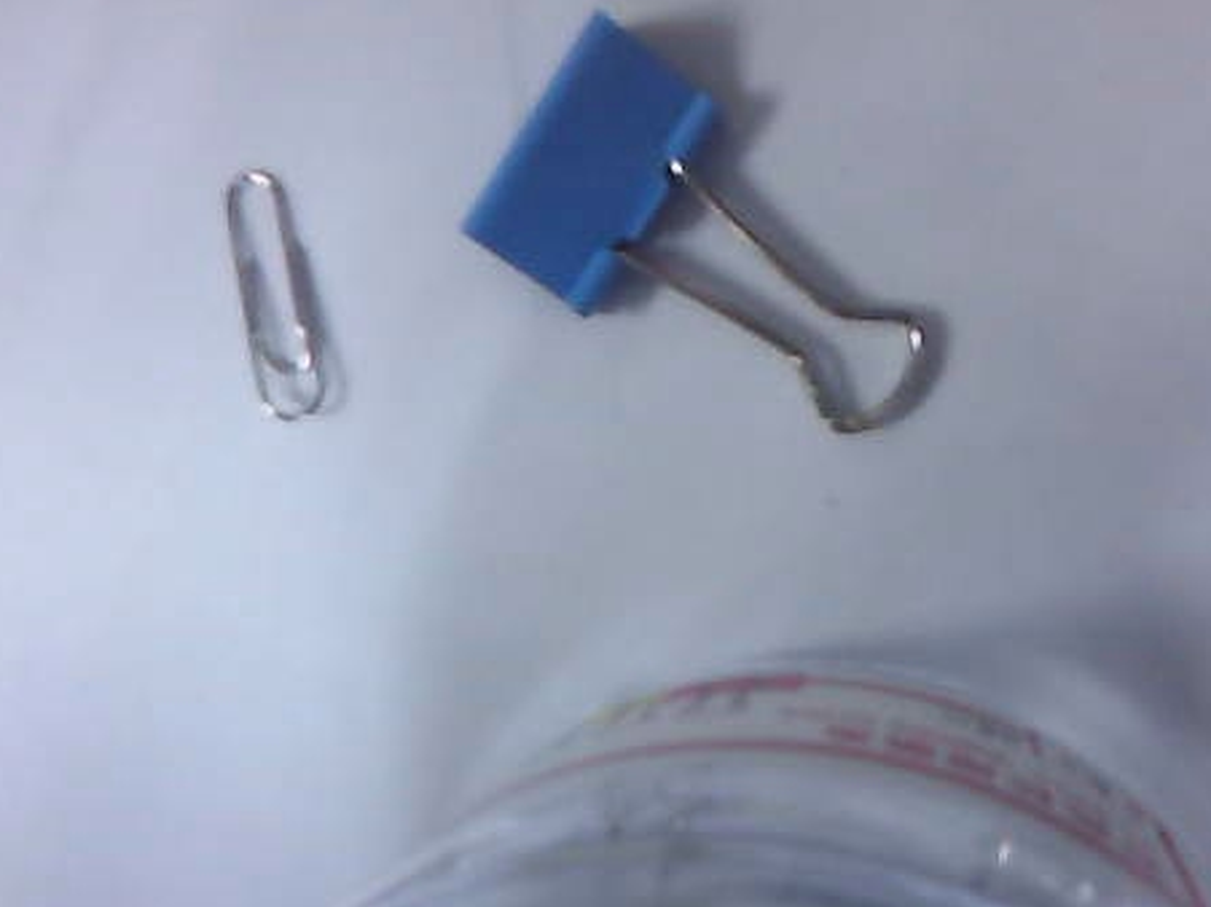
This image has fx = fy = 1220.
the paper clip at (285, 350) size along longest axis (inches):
1
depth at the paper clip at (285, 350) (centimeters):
14
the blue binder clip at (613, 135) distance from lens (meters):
0.12
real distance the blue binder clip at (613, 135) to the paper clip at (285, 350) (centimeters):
5
